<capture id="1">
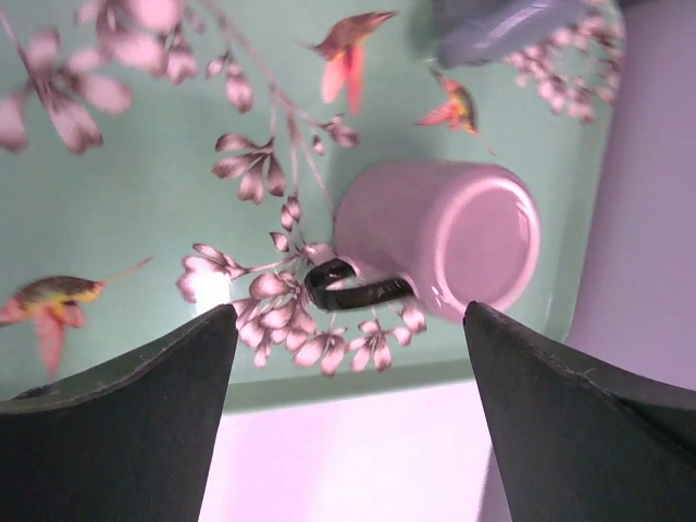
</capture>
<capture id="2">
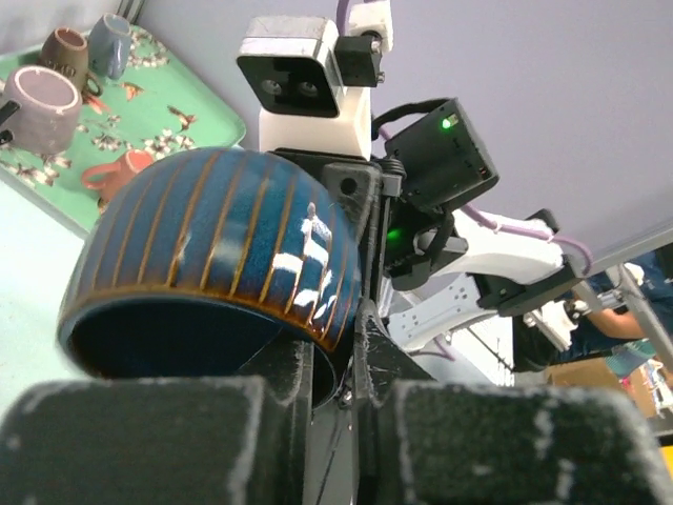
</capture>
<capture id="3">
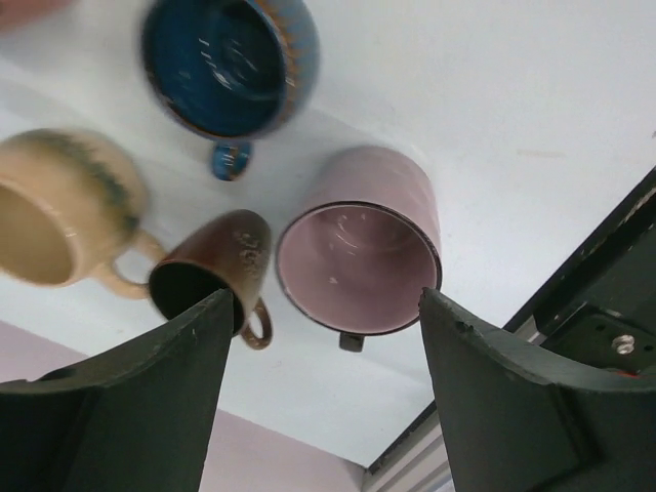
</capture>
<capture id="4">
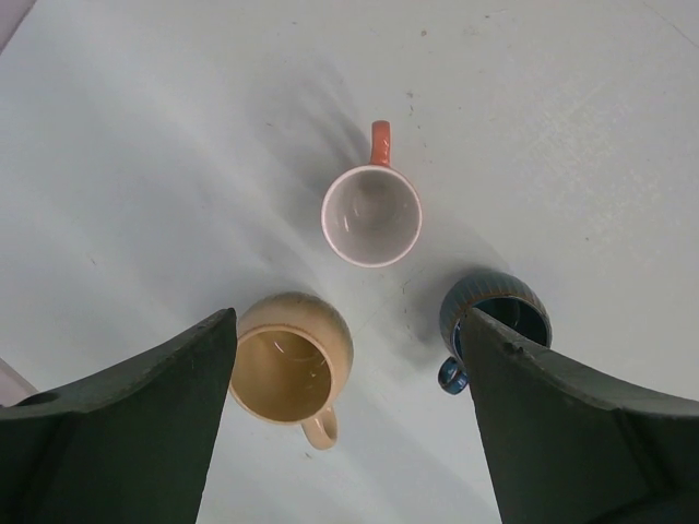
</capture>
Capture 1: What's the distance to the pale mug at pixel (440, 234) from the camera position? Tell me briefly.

192mm or so.

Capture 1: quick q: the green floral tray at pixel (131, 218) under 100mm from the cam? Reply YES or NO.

NO

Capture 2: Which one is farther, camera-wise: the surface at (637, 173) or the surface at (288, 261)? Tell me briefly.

My answer is the surface at (637, 173).

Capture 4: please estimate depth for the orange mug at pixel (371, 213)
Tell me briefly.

Roughly 369mm.

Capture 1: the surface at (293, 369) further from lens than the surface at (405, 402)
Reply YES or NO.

NO

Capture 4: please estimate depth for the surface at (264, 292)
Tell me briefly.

Depth: 400mm.

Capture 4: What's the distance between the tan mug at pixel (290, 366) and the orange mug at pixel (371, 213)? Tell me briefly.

Somewhere around 161mm.

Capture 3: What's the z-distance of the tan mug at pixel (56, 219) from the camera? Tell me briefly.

Around 233mm.

